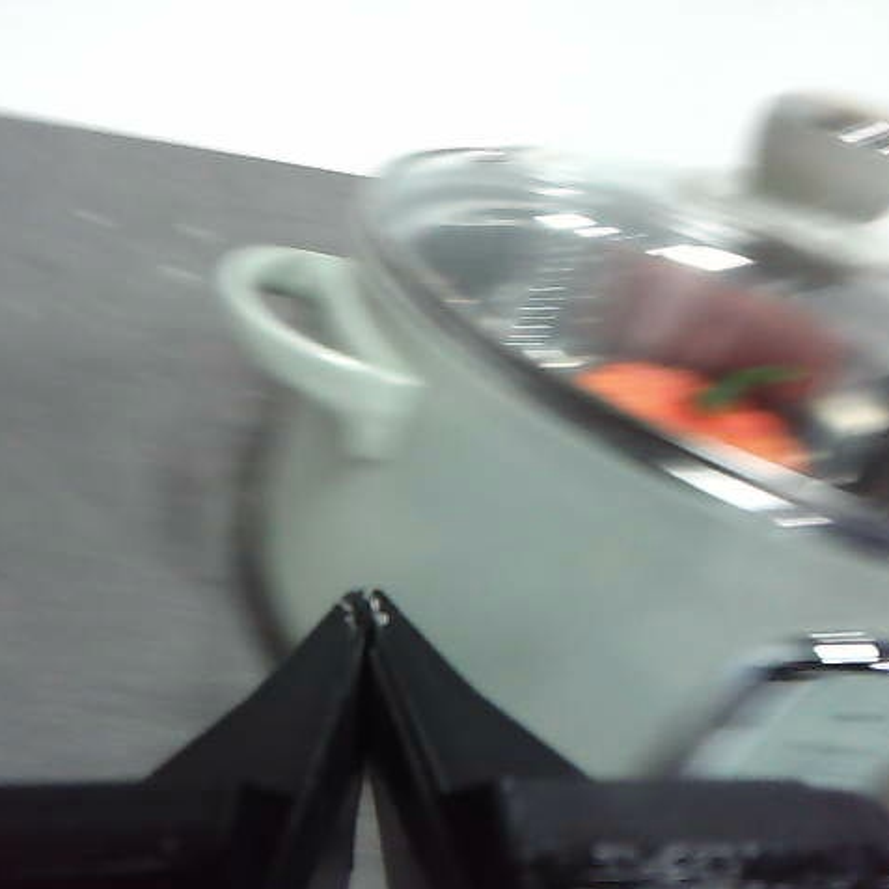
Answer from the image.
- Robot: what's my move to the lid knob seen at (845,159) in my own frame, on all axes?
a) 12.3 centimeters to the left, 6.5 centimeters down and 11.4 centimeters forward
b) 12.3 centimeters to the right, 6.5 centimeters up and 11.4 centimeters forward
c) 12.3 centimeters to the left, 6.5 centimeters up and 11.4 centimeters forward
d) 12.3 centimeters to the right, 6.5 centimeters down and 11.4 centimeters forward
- b
